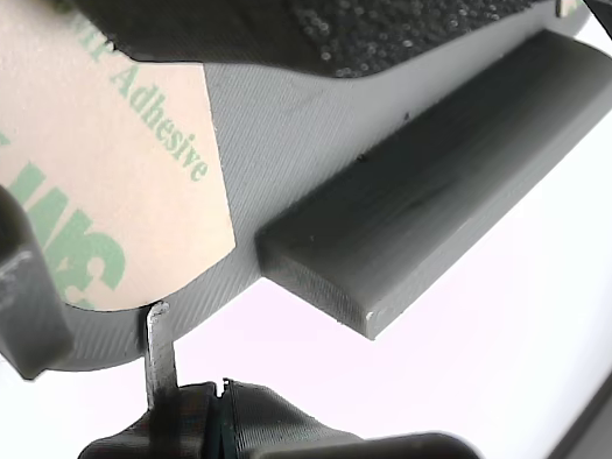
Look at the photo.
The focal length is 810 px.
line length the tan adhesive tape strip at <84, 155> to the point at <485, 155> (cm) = 7
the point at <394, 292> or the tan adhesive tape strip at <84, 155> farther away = point at <394, 292>
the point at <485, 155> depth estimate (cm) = 13
